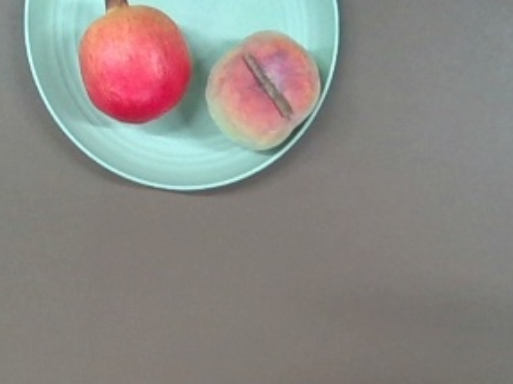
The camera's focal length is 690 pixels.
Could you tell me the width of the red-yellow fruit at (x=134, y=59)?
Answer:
Looks like 7.5 centimetres.
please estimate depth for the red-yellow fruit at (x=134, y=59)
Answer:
It's 45.0 centimetres away.
